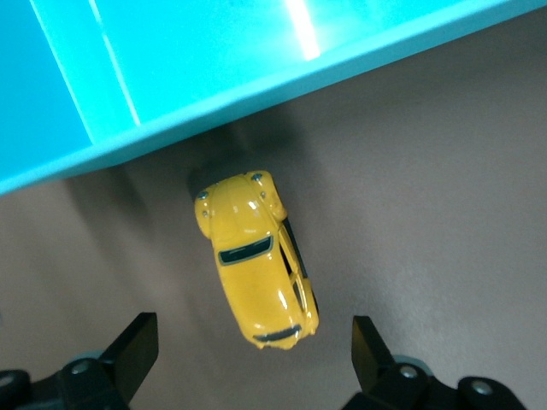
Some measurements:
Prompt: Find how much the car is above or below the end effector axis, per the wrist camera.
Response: 36 mm up

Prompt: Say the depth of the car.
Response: 169 mm

